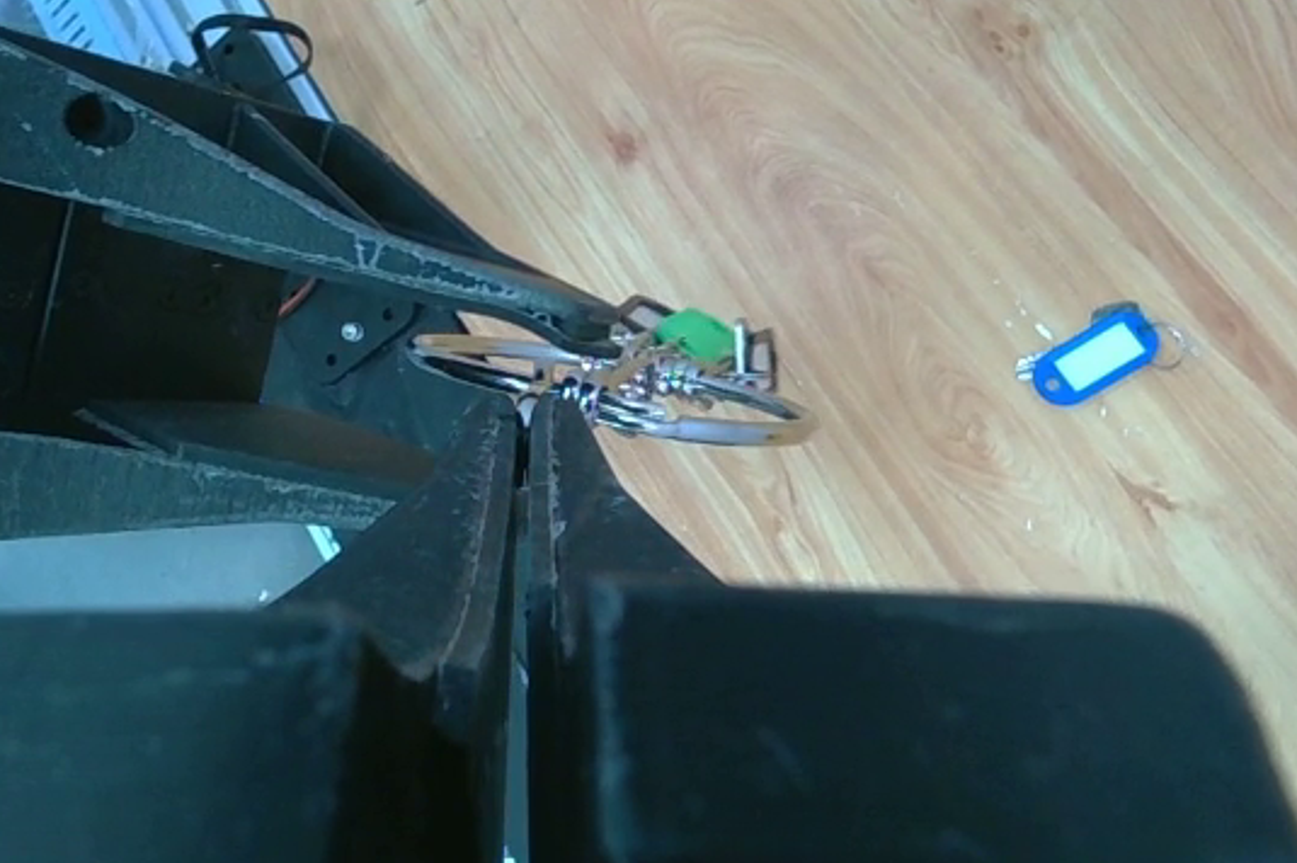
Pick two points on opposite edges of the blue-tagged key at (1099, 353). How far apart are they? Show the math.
Real size ≈ 5.0 cm
Opposite edges: (1038, 393), (1150, 321)
Size in pixels = √((1150 − 1038)² + (393 − 321)²) = 133 px
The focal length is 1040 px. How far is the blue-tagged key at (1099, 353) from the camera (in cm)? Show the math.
Depth = focal length × real size ÷ size in pixels = 1040 × 5.0 ÷ 133 = 39.1 cm
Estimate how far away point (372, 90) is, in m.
0.550
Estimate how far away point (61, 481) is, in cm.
15.1
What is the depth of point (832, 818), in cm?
3.0
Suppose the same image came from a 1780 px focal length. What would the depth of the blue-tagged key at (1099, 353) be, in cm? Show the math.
Depth = focal length × real size ÷ size in pixels = 1780 × 5.0 ÷ 133 = 66.9 cm
